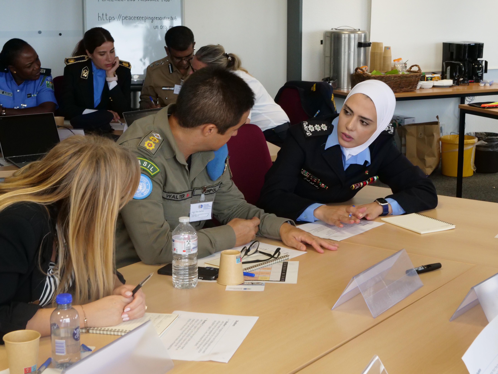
Query: the plastic water bottle located at <65, 332> how wide
Result: about 0.2 feet
Query: Measure the straight-line distance from the plastic water bottle located at <65, 332> to the wicker basket located at <392, 79>.
Result: about 9.0 feet
Query: Not the length, the width: how wide is the brown paper bag?
Result: about 0.9 feet
Query: Which is the far one, the stainless steel water urn or the plastic name card holder located at <384, 284>?
Result: the stainless steel water urn
Query: Give me the depth of the wicker basket.
Result: about 13.1 feet
